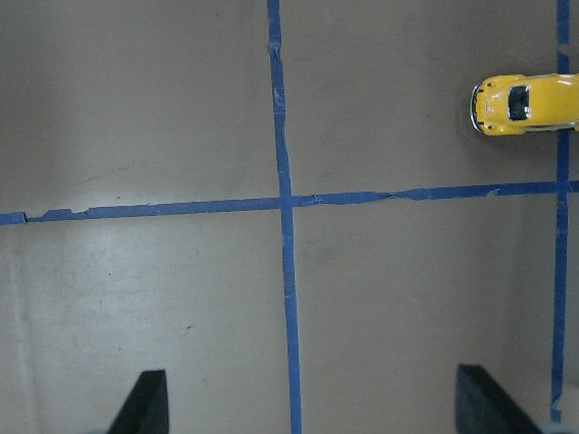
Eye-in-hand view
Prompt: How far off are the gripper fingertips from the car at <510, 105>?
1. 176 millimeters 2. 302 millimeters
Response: 2. 302 millimeters

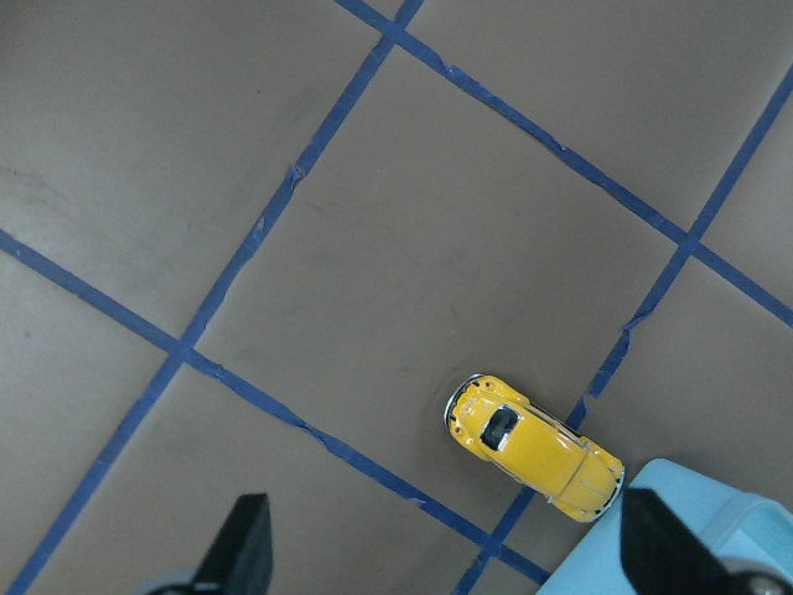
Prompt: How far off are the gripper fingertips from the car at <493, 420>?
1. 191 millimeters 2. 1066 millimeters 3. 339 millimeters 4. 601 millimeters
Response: 1. 191 millimeters

